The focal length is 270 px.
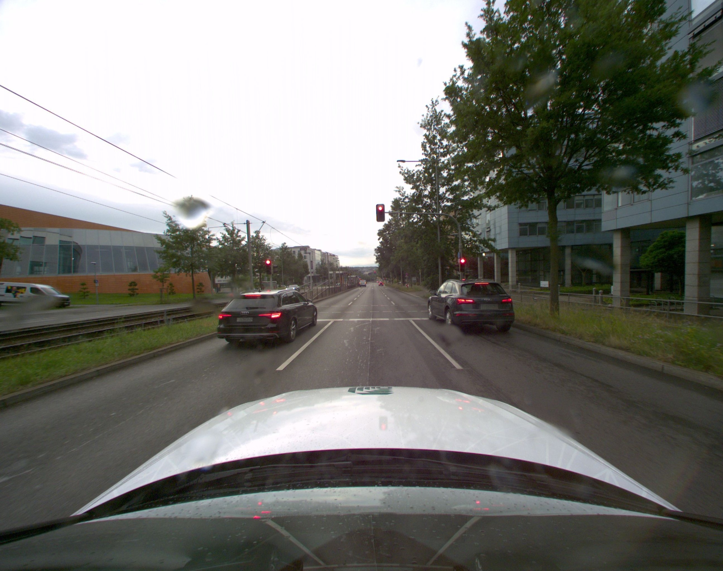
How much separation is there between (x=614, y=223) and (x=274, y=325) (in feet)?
84.8

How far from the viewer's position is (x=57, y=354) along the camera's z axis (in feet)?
18.8

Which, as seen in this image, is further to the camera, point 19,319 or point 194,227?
point 194,227

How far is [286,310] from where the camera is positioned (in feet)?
23.3

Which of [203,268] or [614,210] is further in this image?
[203,268]

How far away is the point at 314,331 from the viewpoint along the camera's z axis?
8903 mm

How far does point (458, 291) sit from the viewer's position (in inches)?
317

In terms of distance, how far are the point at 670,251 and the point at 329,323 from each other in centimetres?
2988

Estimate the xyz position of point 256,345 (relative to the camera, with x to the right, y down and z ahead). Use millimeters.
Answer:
(-2667, 1478, 6555)

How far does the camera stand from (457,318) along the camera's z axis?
788 cm

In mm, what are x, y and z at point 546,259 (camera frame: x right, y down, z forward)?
(26377, -3449, 39717)

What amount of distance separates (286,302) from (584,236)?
44129mm

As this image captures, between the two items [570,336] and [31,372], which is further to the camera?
[570,336]

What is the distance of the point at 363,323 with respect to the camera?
34.5ft

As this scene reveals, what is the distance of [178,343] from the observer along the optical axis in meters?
6.78

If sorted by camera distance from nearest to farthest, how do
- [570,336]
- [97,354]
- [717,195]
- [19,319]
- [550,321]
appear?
[97,354] < [570,336] < [550,321] < [717,195] < [19,319]

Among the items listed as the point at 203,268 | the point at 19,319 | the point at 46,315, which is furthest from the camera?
the point at 203,268

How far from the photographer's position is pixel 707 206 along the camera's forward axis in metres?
14.6

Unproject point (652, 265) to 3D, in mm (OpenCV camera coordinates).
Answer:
(25068, -1635, 23726)

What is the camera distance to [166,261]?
39.6 meters

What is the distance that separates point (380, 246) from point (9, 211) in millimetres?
62877

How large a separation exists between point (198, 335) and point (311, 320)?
134 inches

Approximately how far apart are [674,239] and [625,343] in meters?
27.5
